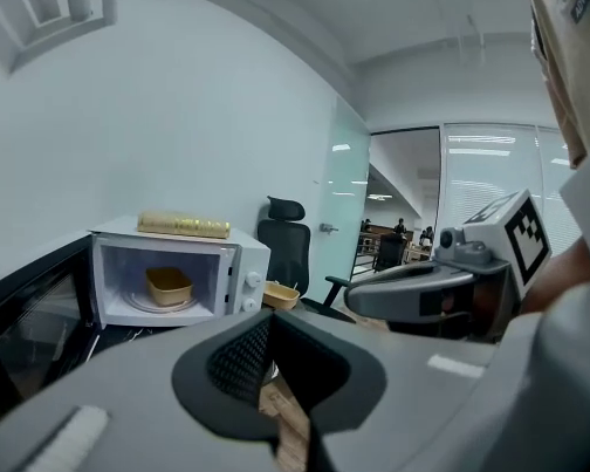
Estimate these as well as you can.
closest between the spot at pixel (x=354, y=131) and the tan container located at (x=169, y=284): the tan container located at (x=169, y=284)
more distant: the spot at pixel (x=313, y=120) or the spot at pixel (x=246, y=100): the spot at pixel (x=313, y=120)
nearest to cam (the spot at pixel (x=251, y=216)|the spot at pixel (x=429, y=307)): the spot at pixel (x=429, y=307)
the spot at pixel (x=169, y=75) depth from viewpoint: 59.2 cm
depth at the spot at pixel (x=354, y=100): 216.2 cm
